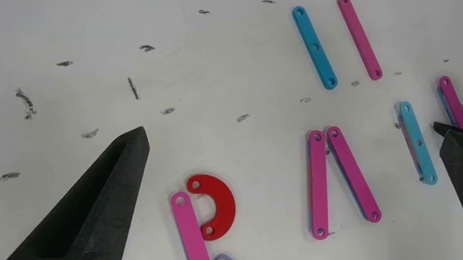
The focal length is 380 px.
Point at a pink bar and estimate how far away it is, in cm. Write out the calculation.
Location: (317, 145)
Edges: (316, 130), (319, 239)
Span in the image = sqrt((319 - 316)^2 + (239 - 130)^2) = 109 px
Real span ≈ 13.1 cm
Distance from the camera = focal length * real span / span in the image = 380 * 13.1 / 109 = 45.7 cm
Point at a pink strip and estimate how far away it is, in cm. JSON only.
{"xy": [183, 212], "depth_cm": 38.6}
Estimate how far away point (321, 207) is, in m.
0.444
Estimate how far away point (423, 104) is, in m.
0.550
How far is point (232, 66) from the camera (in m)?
0.456
